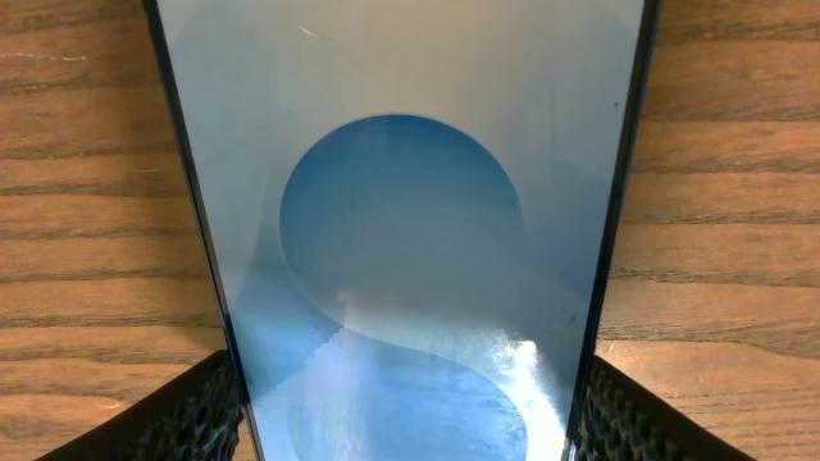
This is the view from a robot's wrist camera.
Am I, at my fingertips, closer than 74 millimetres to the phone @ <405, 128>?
Yes
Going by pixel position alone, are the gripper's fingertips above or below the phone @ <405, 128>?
Below
